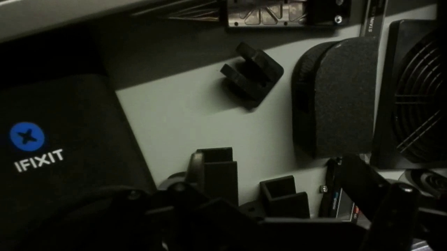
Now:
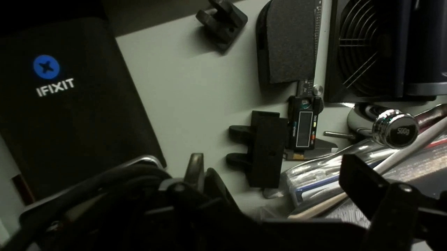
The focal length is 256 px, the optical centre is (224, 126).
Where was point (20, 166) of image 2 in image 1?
out of view
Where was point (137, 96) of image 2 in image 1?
[143, 163]
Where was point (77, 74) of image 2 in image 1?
[67, 143]
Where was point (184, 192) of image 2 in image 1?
on the gripper
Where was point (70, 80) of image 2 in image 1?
[59, 151]
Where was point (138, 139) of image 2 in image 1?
hidden
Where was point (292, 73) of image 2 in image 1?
[343, 147]
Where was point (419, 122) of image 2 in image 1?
out of view
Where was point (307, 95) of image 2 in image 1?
hidden
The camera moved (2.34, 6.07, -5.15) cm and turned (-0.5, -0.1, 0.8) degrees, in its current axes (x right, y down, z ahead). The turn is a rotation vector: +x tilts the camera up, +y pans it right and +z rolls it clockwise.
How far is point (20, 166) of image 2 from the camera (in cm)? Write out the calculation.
Same point in image 1: out of view, so can't triangulate
Estimated depth ≈ 25.1 cm
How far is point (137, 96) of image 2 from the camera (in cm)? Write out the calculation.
Same point in image 1: (143, 163)
Lens distortion: small
Corrected for the turn = (143, 163) rotated by (0.5, 0.1, -0.8) degrees = (144, 162)
Disparity in y = 162 − 96 = 66 px
Pixels from centre = 162 − 126 = 36 px
Depth = (focal length × move down − pixels from centre × move ahead) / disparity = (256 × 6.07 − 36 × (-5.15)) / 66 = (1553.92 − (-185.4)) / 66 = 1739.32 / 66 = 26.4 cm
